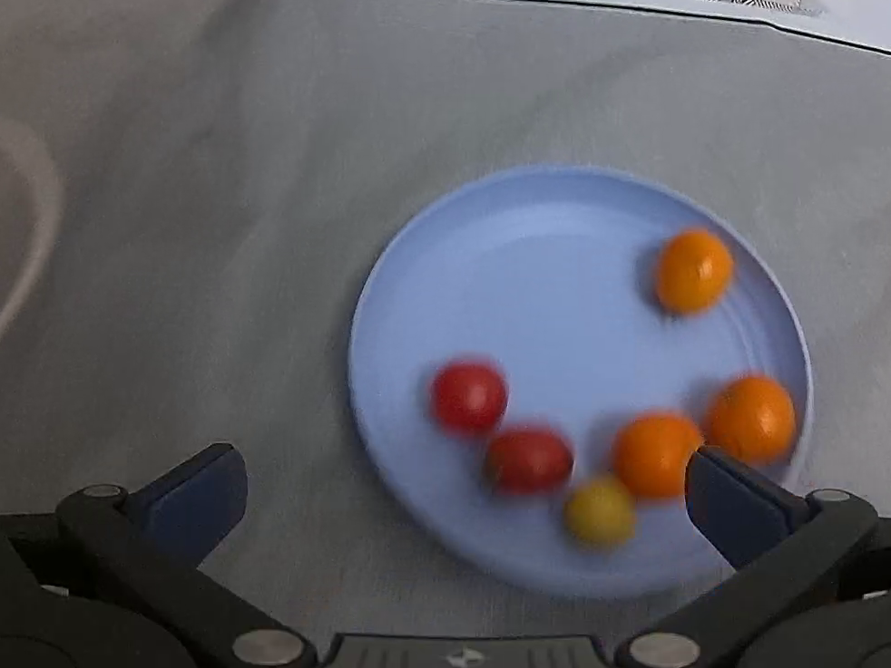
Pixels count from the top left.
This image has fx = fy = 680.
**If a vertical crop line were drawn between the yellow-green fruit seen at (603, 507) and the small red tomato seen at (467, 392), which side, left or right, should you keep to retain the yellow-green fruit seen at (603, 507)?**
right

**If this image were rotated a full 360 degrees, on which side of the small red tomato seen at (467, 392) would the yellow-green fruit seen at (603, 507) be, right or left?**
right

